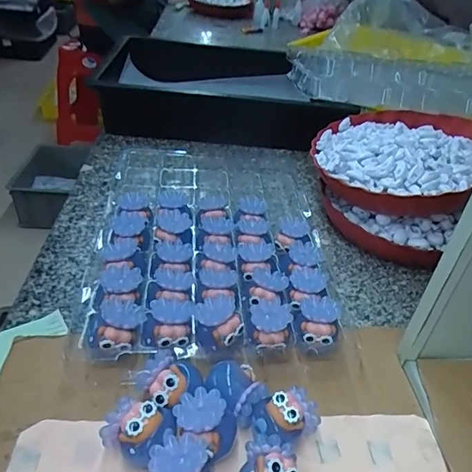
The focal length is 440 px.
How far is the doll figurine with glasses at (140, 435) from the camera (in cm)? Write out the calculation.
Edges: (170, 409), (131, 465)
True span ≈ 5.0 cm
Span in pixels = sqrt((170 - 131)^2 + (465 - 409)^2) = 68 px
Distance from the camera = focal length * true span / span in pixels = 440 * 5.0 / 68 = 32.4 cm
